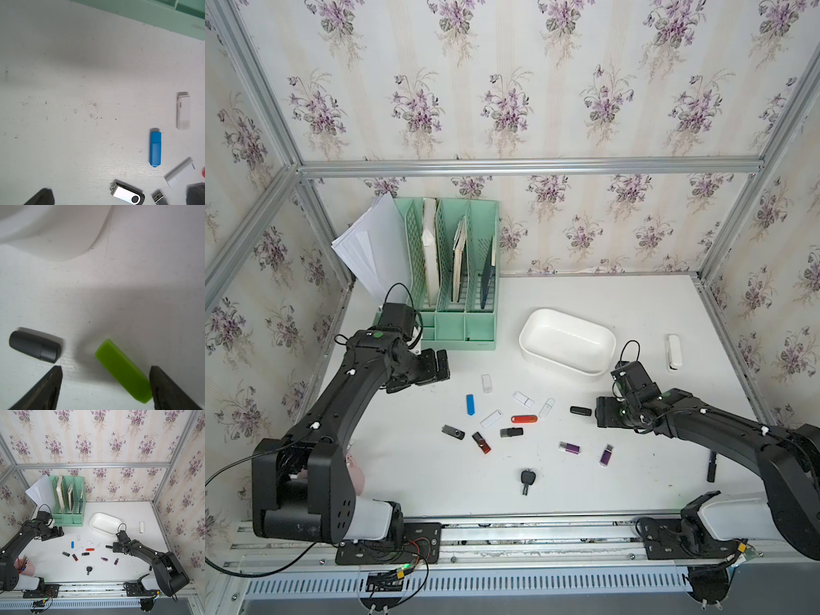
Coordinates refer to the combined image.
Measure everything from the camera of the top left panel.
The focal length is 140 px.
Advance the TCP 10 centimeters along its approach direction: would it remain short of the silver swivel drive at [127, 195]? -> Nope.
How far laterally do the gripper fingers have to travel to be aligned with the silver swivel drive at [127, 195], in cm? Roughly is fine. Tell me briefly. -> Estimate: 1 centimeter to the right.
